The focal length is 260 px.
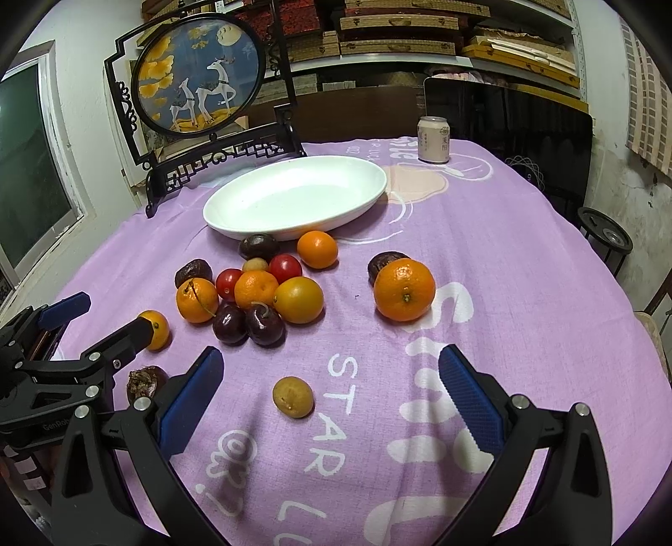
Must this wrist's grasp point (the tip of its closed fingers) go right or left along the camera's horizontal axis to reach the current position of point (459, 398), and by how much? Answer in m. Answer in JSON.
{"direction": "right", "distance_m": 0.049}

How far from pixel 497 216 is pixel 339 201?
0.681 ft

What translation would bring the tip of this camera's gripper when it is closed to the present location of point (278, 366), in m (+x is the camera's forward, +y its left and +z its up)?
(0.044, 0.039, -0.029)

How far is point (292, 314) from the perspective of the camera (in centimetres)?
18.3

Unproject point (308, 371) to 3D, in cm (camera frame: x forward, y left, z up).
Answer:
(16.7, 1.7, -6.7)

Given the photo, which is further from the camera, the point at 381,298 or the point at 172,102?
the point at 172,102

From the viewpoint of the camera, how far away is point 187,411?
7.1 cm

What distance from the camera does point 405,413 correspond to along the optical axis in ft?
0.436

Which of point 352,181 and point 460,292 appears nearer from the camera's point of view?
point 460,292

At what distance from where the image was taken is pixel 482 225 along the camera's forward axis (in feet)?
0.850

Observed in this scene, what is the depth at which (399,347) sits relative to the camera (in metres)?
0.170

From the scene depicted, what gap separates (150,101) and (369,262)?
1.898 ft

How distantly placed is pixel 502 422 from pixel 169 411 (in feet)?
0.335

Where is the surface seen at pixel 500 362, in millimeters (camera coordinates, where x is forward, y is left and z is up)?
(140, -113, -59)

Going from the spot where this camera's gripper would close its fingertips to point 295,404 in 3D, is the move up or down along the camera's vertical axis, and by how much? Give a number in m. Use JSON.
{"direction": "down", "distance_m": 0.037}

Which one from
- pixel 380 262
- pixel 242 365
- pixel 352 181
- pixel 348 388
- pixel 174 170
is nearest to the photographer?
pixel 348 388

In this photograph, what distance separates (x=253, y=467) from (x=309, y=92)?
1.341m

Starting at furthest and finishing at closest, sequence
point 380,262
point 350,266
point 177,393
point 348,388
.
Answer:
point 350,266
point 380,262
point 348,388
point 177,393

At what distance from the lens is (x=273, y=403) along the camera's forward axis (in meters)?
0.150

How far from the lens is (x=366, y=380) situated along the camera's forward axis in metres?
0.155

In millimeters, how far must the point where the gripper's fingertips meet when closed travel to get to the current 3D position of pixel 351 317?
69

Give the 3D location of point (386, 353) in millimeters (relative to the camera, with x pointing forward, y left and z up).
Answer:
(168, -36, -54)

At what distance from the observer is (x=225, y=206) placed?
0.358 meters

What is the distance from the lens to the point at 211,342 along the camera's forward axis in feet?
0.635

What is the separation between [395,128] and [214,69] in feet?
2.872

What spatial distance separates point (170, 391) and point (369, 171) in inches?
14.48

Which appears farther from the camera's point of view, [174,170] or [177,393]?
[174,170]
